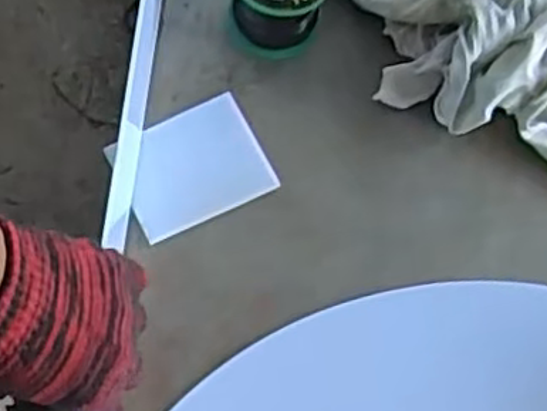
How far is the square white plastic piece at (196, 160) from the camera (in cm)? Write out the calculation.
Endpoints: (131, 215), (265, 153)
Physical size ≈ 10.5 cm
Size in pixels = √((265 − 131)² + (215 − 153)²) = 148 px
Focal length ≈ 900 px
Depth = focal length × physical size ÷ size in pixels = 900 × 10.5 ÷ 148 = 63.9 cm
